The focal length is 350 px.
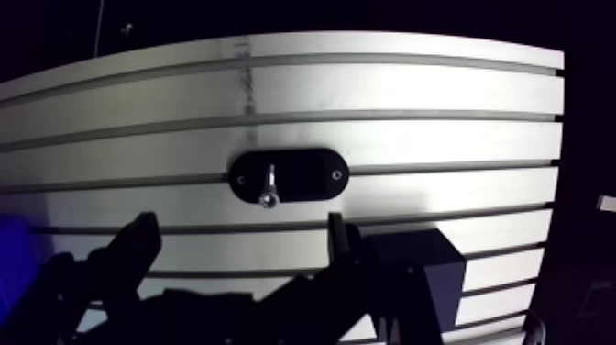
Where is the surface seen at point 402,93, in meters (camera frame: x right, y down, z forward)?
(0.087, -0.079, 0.296)

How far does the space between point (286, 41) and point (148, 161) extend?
0.544ft

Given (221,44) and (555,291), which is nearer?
(221,44)

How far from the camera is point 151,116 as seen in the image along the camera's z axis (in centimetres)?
29.3

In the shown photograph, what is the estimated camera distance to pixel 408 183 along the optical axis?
31.9 cm

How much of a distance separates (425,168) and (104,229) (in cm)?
33.4

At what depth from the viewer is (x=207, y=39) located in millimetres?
277

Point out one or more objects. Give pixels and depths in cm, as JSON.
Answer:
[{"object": "cube", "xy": [446, 287], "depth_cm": 27.0}]

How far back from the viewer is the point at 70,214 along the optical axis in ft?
1.037

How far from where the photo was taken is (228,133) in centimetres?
30.1

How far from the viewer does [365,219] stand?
1.104ft

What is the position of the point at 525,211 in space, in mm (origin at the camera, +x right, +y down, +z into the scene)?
(246, 33, 334)

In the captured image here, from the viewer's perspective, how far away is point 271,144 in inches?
12.00

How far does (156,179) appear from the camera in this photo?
315 millimetres

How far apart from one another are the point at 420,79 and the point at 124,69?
10.60 inches

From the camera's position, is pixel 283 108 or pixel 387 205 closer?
pixel 283 108

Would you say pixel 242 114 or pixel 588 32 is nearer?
pixel 242 114

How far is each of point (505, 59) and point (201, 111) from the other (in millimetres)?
293
